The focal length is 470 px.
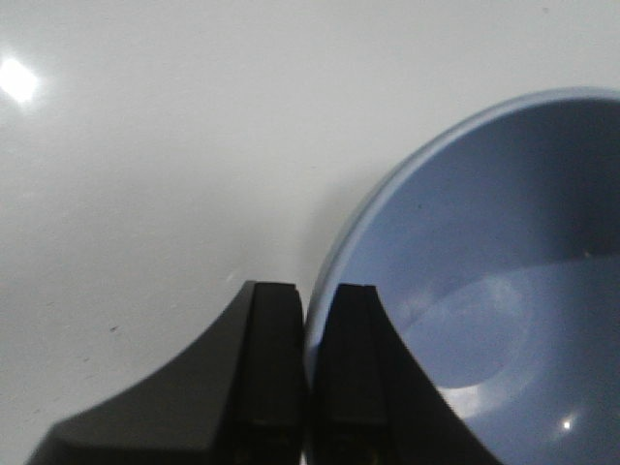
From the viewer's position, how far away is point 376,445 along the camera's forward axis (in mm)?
72

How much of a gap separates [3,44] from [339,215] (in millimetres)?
232

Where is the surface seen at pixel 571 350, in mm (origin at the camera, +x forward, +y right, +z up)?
(164, 89, -48)

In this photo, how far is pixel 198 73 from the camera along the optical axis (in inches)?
12.41

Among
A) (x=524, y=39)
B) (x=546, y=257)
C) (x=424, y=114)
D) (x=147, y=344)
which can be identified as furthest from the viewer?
(x=524, y=39)

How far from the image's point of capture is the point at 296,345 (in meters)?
0.091

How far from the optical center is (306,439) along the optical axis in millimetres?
85

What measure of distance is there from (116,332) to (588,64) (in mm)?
412

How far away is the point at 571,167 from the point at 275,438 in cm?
12.0

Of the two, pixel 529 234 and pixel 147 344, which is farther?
pixel 147 344

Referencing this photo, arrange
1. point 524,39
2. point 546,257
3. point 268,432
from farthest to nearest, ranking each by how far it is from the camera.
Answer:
1. point 524,39
2. point 546,257
3. point 268,432

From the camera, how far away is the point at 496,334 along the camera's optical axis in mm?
165

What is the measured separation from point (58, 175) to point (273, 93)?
0.471 feet

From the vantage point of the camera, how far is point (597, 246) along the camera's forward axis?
16.0cm

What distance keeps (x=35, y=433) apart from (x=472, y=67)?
37.4cm

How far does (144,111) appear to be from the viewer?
0.990 ft

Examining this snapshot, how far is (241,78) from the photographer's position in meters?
0.322

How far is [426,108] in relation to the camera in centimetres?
35.3

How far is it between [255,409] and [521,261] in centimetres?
12.1

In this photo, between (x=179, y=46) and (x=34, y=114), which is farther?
(x=179, y=46)

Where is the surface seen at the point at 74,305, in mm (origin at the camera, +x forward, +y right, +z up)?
(270, -133, -53)

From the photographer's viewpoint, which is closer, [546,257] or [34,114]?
[546,257]

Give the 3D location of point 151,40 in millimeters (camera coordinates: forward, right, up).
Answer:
(312, -104, 111)
